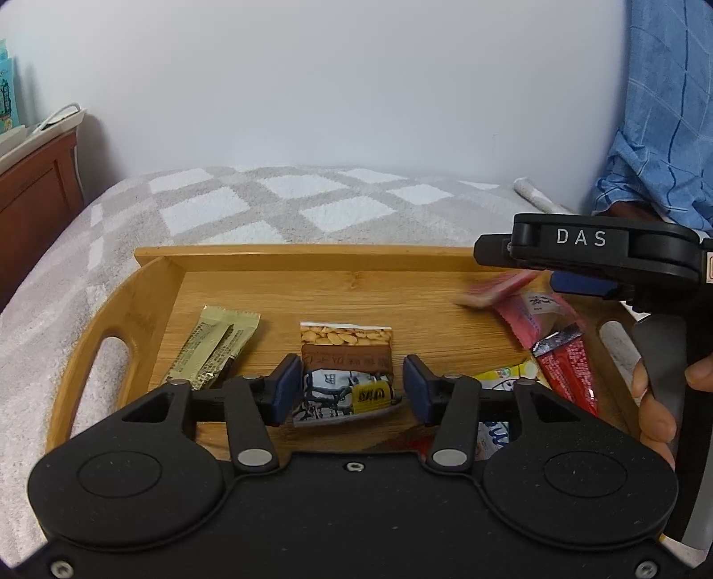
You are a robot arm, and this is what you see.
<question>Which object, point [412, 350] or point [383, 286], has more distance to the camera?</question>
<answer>Point [383, 286] is further.</answer>
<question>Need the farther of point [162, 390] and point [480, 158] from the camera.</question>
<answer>point [480, 158]</answer>
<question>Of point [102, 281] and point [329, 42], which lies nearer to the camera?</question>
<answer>Should be point [102, 281].</answer>
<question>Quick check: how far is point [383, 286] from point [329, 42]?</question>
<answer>That's roughly 37.4 centimetres.</answer>
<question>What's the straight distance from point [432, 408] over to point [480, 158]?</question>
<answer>Approximately 52.0 centimetres.</answer>
